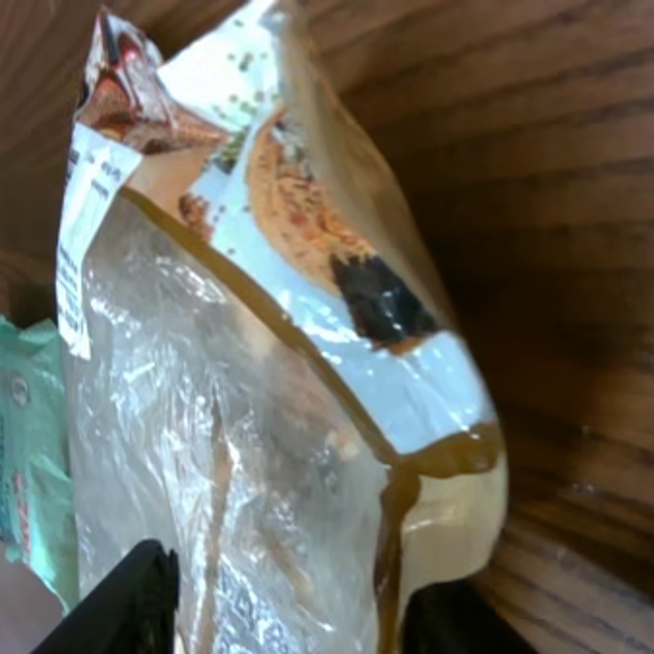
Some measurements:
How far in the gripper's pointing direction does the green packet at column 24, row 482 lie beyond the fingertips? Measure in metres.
0.131 m.
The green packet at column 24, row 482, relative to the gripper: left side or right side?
Left.
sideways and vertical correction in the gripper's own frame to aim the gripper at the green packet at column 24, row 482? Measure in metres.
0.112 m to the left, 0.082 m down.
